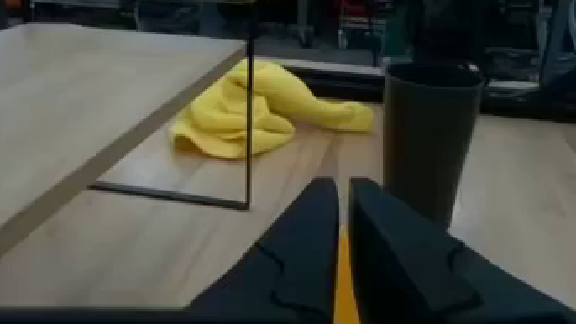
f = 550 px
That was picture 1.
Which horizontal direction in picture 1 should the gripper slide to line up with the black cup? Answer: right
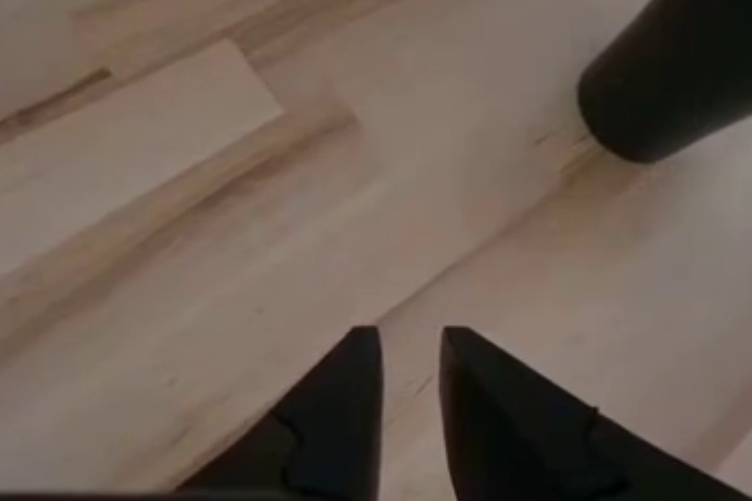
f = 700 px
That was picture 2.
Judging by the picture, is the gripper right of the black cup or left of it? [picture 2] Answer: left
